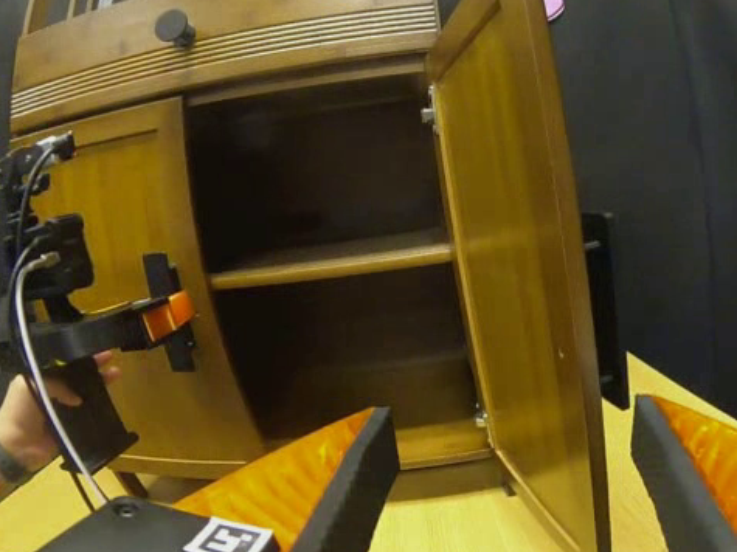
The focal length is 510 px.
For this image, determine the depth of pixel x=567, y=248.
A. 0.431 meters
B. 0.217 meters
B
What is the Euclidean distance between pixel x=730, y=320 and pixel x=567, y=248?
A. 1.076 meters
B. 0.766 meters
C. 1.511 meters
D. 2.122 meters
A
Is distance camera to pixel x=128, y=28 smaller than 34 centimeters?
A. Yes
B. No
B
